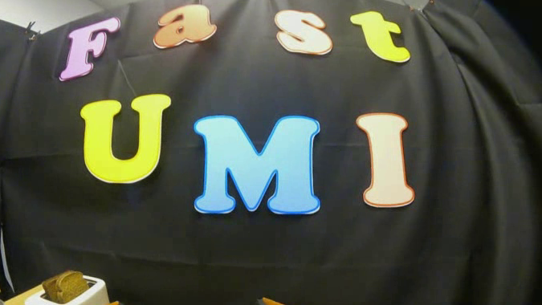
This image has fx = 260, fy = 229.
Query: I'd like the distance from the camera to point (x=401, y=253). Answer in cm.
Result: 65.7 cm.
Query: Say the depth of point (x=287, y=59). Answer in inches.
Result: 30.3 in from the camera.
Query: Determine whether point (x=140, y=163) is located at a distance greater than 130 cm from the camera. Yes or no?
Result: no
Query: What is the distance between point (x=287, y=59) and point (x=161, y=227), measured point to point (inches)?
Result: 27.0 in
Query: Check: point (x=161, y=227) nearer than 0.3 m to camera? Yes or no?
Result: no
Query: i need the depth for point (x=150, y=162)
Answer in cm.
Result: 66.4 cm, roughly.
